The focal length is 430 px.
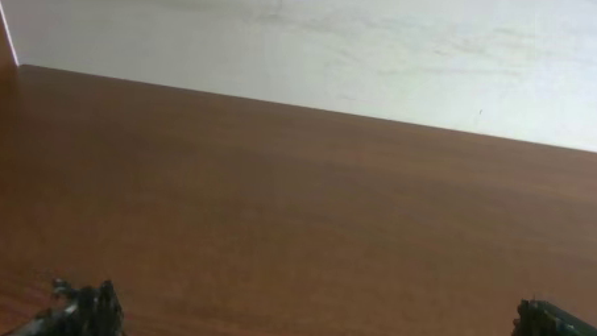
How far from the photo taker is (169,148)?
1.661ft

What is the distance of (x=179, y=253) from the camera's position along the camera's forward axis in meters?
0.357

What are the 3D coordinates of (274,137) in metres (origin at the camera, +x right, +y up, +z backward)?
(-0.030, 0.039, -0.550)

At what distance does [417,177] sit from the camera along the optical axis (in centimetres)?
49.2

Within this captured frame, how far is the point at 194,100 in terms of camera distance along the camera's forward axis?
2.066 ft

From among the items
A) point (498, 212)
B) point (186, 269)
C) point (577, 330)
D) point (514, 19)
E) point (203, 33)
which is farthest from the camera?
point (203, 33)

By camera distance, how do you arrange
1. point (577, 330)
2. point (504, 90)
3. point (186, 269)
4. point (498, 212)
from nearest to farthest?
point (577, 330) → point (186, 269) → point (498, 212) → point (504, 90)

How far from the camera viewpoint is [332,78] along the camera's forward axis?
609mm

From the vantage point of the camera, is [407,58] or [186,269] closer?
[186,269]

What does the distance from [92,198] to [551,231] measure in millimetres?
452

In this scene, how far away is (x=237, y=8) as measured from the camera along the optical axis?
58.7 centimetres

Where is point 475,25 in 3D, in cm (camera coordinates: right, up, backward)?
(22.7, 18.3, -53.5)

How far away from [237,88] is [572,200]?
46.8 centimetres

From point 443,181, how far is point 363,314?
0.230 meters

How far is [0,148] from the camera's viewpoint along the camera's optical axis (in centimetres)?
48.0

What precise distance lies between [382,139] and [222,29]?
271mm

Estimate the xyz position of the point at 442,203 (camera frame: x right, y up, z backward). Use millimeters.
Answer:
(154, -38, -449)

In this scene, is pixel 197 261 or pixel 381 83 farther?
pixel 381 83

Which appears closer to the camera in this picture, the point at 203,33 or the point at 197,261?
the point at 197,261

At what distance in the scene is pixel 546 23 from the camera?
1.694 feet

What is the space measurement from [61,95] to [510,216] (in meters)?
0.598

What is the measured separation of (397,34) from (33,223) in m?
0.461

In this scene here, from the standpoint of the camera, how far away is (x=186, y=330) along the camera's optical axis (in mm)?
293
